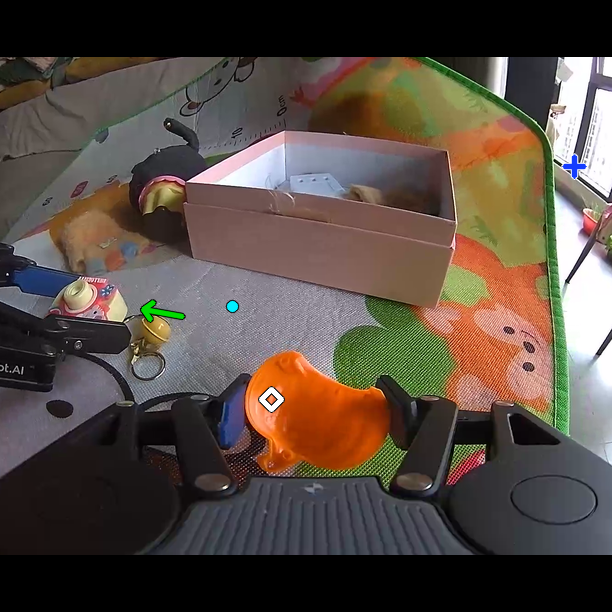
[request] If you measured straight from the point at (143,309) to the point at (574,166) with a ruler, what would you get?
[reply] 352.4 cm
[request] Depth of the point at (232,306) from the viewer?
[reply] 22.7 cm
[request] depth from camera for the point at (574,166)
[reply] 222.3 cm
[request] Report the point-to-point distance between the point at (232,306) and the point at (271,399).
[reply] 11.7 cm
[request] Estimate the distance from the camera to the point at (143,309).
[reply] 22.1 cm
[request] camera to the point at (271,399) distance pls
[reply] 12.1 cm
